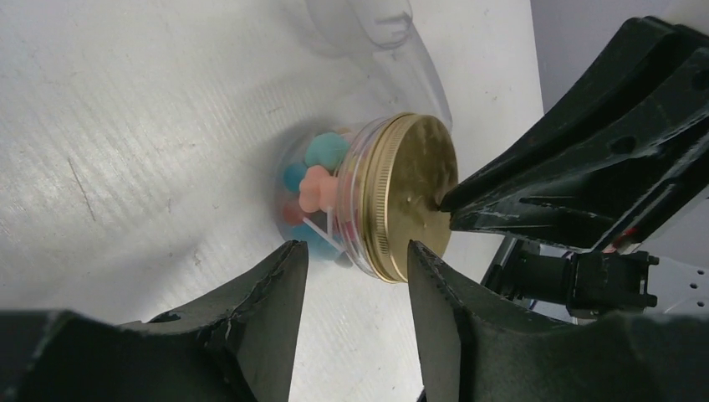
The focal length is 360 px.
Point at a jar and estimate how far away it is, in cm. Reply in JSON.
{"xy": [368, 175], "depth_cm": 16.0}
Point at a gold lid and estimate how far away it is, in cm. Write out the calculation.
Pixel: (412, 169)
Opposite edges: (396, 282), (418, 115)
Size in the image = sqrt((418 - 396)^2 + (282 - 115)^2) = 168 px
Physical size: about 7.9 cm
Distance from the camera = focal length * physical size / size in the image = 360 * 7.9 / 168 = 16.9 cm
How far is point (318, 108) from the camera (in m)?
0.22
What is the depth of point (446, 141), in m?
0.19
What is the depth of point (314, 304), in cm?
21.9
